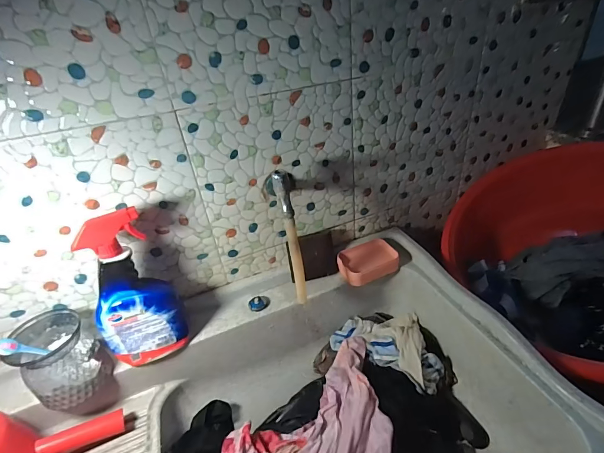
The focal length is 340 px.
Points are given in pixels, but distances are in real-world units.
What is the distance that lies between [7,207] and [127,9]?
32.1 cm

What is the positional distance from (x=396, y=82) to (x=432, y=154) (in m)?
0.20

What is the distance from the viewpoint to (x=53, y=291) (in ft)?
1.96

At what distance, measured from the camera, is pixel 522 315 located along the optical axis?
674 mm

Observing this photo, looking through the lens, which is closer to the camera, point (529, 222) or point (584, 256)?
point (584, 256)

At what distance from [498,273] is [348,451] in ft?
1.72

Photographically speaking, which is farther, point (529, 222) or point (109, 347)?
point (529, 222)

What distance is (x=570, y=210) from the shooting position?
82.0cm

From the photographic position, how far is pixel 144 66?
0.48m

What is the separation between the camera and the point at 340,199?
2.380ft

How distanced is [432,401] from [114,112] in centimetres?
70.7

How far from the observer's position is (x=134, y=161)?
1.770 feet

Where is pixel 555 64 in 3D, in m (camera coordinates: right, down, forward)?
(0.587, -0.375, 0.758)

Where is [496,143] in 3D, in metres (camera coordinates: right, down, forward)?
(0.481, -0.205, 0.818)

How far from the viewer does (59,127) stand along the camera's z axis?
0.48 m

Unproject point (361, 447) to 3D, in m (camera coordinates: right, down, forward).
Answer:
(0.098, 0.358, 0.550)

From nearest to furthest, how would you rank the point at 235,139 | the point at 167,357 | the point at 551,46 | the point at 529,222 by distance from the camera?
1. the point at 235,139
2. the point at 167,357
3. the point at 551,46
4. the point at 529,222

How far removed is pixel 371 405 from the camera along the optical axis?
59.9 centimetres

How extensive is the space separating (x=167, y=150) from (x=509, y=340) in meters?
0.63

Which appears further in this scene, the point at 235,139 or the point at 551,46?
the point at 551,46

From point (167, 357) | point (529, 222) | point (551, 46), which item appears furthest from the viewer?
point (529, 222)

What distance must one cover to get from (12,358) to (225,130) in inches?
18.23

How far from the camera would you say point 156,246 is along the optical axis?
0.62 m
